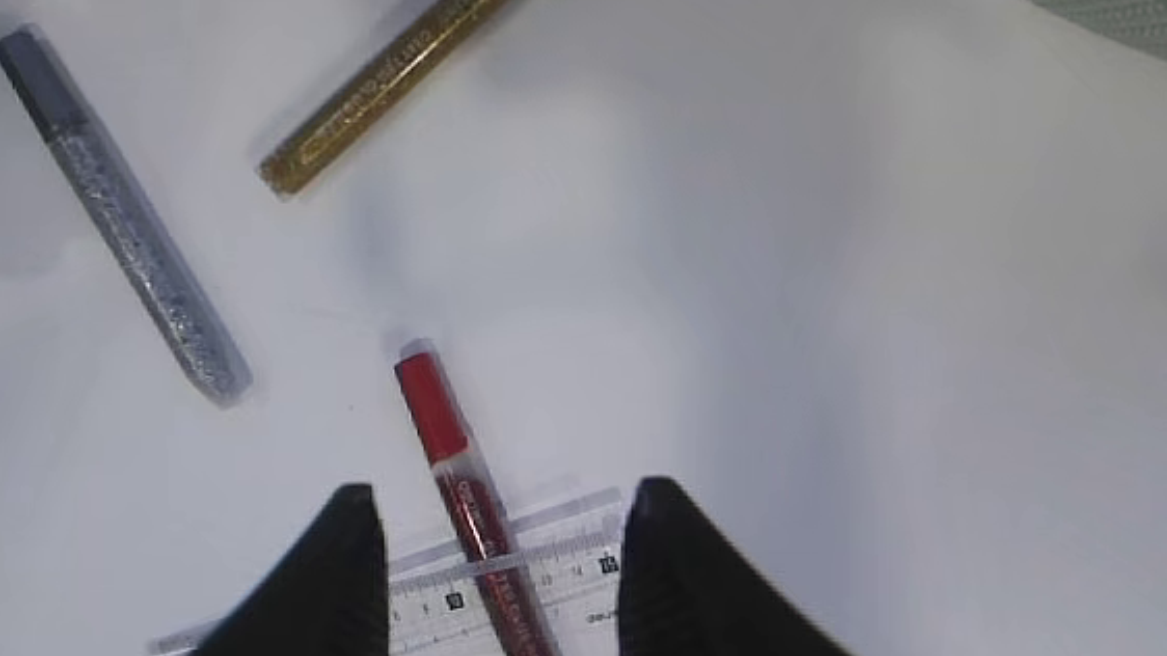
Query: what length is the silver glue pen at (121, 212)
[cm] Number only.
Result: 13
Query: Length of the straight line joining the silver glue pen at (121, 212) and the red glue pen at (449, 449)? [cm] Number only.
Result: 13
